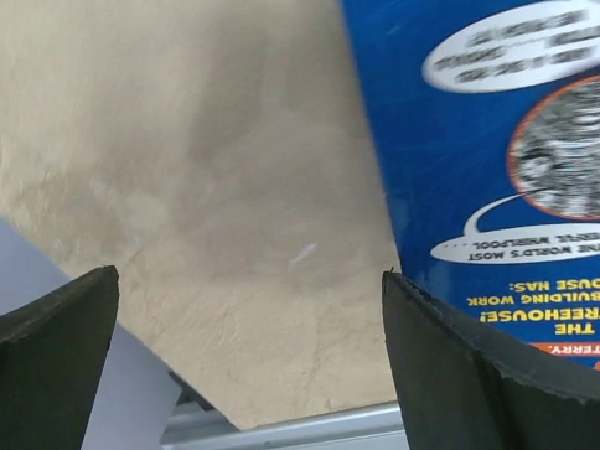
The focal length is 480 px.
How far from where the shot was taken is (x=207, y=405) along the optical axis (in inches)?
11.07

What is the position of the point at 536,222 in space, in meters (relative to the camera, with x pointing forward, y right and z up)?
(0.125, 0.060, 0.001)

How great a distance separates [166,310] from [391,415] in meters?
0.116

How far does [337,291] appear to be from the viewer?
189 mm

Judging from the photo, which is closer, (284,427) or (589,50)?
(589,50)

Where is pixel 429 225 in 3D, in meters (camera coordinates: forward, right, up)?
(0.133, 0.035, 0.000)

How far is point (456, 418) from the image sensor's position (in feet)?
0.298

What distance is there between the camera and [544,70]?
4.05 inches

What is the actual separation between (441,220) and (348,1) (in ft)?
0.199

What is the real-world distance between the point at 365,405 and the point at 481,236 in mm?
134

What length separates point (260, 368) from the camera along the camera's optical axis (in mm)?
232

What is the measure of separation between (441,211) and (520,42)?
46 mm

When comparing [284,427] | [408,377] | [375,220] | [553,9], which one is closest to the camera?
[553,9]

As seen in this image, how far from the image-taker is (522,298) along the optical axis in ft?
0.461

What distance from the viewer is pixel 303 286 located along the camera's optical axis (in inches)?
7.54

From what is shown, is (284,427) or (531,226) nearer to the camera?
(531,226)

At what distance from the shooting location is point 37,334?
9.6cm

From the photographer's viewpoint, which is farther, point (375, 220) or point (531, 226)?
point (375, 220)

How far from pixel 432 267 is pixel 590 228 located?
1.60 inches

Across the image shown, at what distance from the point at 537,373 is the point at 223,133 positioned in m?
0.110

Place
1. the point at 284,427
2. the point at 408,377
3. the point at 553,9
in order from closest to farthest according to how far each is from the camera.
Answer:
the point at 553,9
the point at 408,377
the point at 284,427

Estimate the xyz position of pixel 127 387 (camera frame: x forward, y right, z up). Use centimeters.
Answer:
(27.3, -9.8, -9.2)

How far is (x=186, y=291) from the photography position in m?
0.206
